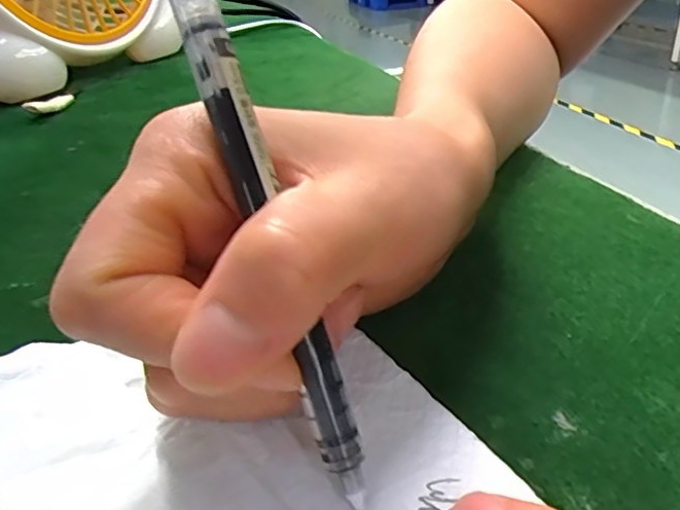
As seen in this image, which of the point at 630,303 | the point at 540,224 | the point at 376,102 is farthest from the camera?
the point at 376,102

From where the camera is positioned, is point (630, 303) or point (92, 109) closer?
point (630, 303)

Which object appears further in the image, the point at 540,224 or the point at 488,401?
the point at 540,224

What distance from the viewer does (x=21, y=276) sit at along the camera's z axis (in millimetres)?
236

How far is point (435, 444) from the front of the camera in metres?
0.146

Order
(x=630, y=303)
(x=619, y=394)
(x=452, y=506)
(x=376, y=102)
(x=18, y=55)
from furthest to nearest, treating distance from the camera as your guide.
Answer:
(x=18, y=55) → (x=376, y=102) → (x=630, y=303) → (x=619, y=394) → (x=452, y=506)

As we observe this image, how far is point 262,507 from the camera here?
5.27 inches

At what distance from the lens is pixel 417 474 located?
139 millimetres

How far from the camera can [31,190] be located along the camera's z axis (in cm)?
30.6

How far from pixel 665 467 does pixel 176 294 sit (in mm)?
117

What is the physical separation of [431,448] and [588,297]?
84 mm

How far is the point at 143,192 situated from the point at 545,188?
19.9 centimetres

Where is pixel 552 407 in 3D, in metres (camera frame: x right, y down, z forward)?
(0.056, 0.040, 0.155)

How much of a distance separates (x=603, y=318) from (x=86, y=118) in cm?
35.7

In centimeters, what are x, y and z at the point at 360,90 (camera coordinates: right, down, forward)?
(1.5, -11.8, 42.9)

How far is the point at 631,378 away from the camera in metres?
0.160

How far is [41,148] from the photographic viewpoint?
36.3 cm

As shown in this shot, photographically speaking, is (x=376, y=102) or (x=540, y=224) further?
(x=376, y=102)

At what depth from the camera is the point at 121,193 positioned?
0.123m

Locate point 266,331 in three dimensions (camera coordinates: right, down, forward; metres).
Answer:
(-0.013, 0.014, 0.110)

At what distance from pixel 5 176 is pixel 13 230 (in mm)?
77

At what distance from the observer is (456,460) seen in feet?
0.465

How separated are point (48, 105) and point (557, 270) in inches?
14.39
